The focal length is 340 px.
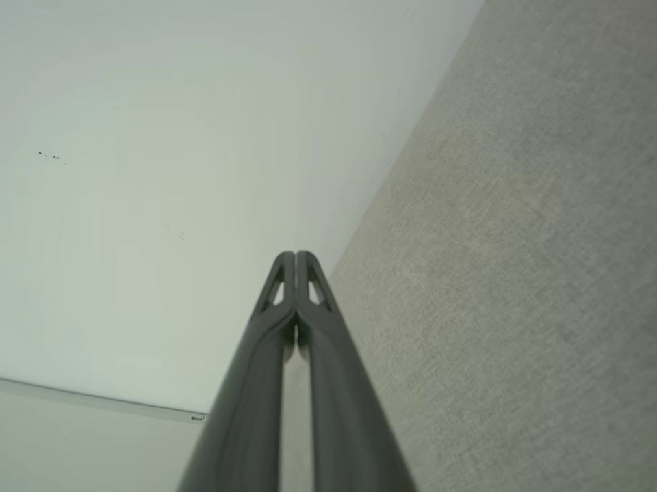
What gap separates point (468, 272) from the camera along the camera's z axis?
0.218 m

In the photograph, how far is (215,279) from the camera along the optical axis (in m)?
0.687

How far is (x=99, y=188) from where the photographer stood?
536mm

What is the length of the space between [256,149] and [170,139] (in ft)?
0.465

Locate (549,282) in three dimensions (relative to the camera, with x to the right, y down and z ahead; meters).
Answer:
(0.104, 0.017, 0.169)

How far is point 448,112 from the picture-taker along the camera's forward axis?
0.302 m

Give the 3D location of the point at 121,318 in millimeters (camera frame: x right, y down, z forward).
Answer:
(-464, 164, 707)

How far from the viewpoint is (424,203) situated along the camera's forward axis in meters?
0.288

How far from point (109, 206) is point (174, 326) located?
1.043 feet

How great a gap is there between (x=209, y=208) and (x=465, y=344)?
512 millimetres

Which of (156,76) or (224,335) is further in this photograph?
(224,335)

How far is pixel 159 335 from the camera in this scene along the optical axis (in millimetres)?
753

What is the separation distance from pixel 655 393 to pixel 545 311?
0.051m

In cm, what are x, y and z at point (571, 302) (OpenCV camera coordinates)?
(10.6, 2.5, 15.7)

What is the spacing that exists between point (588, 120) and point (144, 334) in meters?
0.841

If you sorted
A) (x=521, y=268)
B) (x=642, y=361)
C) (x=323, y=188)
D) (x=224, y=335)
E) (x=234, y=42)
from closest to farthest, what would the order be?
(x=642, y=361) → (x=521, y=268) → (x=234, y=42) → (x=323, y=188) → (x=224, y=335)

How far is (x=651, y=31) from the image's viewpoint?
6.14 inches

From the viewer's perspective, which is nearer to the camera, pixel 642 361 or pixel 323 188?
pixel 642 361

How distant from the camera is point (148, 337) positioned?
29.53 inches

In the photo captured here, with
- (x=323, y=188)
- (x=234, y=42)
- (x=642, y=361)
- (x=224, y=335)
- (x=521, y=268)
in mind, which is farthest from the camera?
(x=224, y=335)

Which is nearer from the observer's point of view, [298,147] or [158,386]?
[298,147]

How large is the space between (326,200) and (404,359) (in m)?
0.412

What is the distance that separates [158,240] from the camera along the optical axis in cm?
61.8
